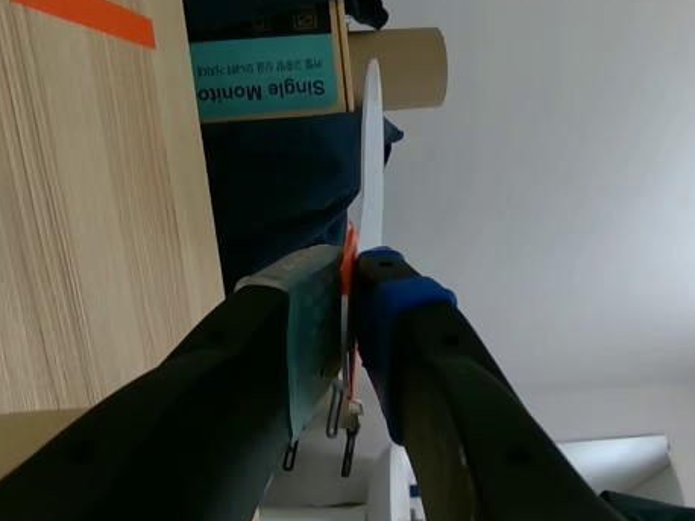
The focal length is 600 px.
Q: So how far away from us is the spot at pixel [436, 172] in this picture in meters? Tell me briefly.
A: Roughly 1.38 meters.
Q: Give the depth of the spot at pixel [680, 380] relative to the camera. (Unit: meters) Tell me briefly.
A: 2.32 meters or so.
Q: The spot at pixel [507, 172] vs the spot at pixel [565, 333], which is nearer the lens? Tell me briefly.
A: Going with the spot at pixel [507, 172].
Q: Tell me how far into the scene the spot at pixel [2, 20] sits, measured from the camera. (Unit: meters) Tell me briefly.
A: I'd estimate 0.26 meters.
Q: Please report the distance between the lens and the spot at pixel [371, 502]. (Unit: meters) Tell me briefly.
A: Close to 2.13 meters.
